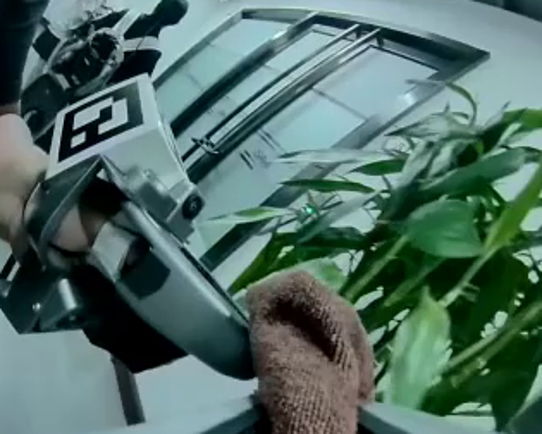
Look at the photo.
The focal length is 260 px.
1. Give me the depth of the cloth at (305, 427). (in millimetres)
55 mm
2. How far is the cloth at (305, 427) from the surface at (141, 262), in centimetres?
9.8 cm
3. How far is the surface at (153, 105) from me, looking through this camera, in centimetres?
13.8 cm
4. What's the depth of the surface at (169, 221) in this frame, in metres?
0.162 m
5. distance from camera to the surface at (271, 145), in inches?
60.4 in
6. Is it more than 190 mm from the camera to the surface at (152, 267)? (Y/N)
N
